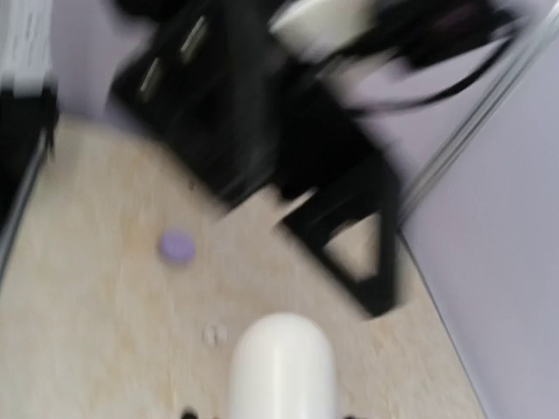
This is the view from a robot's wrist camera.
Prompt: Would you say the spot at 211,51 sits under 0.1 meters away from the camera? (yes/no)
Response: No

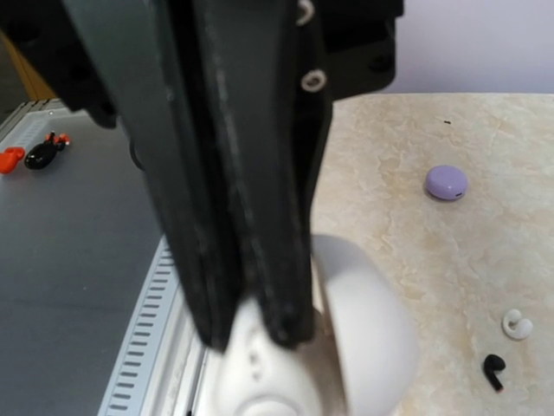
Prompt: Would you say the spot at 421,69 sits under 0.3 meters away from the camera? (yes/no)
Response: No

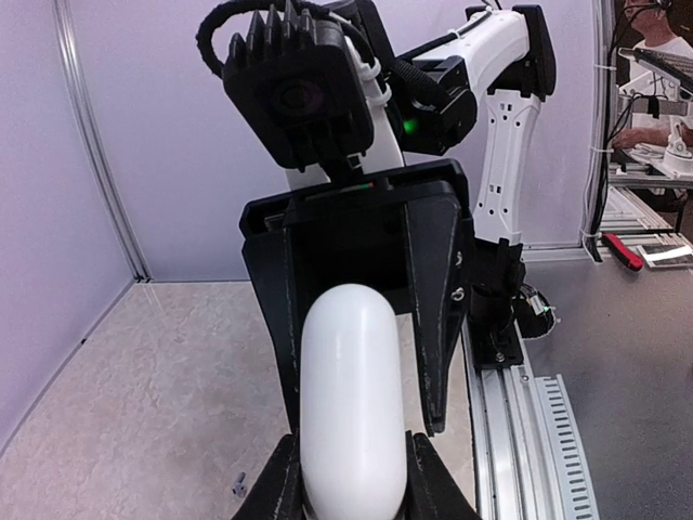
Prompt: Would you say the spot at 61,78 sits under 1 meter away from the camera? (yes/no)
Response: Yes

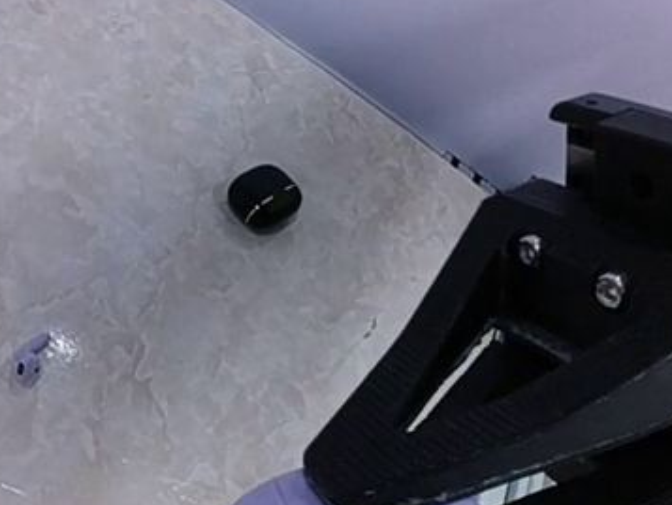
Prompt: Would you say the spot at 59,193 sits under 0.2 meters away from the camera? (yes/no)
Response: No

